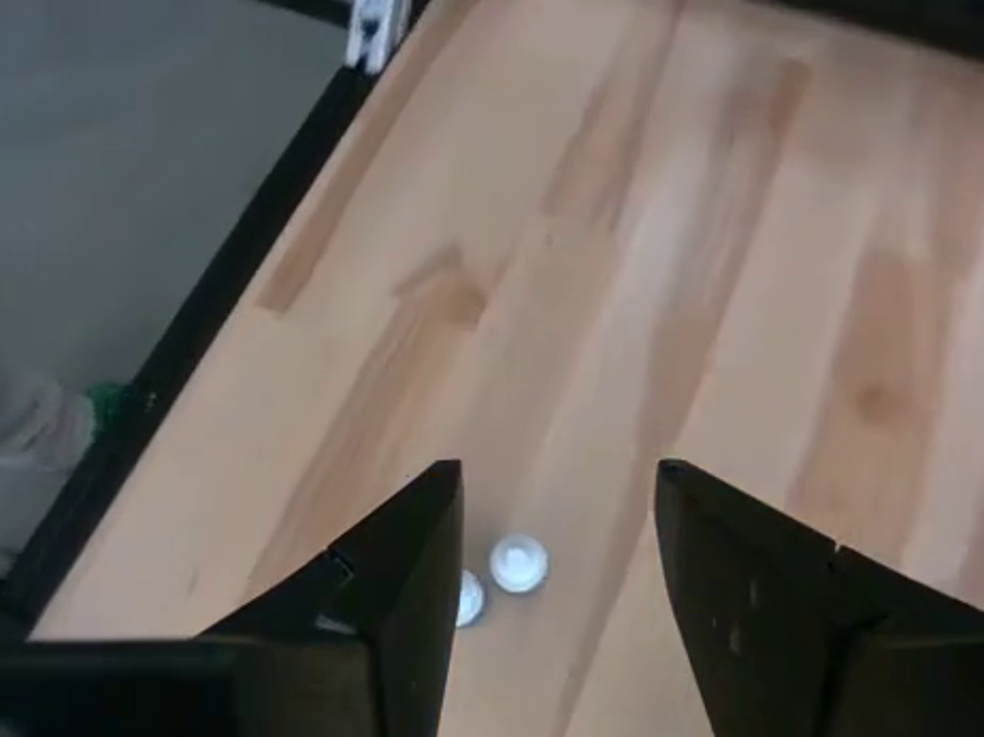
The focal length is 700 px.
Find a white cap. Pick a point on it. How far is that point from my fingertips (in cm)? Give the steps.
Where the fingertips would meet: pixel (572, 500), depth ≈ 10.9 cm
White cap: pixel (518, 552), depth ≈ 20.4 cm
Forward = object depth - fingertip depth = 20.4 - 10.9 = 9.5 cm
Right of the fingertips ≈ -0.7 cm
Down from the fingertips ≈ 3.2 cm
Total distance = √(forward² + right² + down²) = √(9.5² + (-0.7)² + 3.2²) = 10.0 cm
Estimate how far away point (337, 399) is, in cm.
27.3
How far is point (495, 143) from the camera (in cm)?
31.2
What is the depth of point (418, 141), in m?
0.315
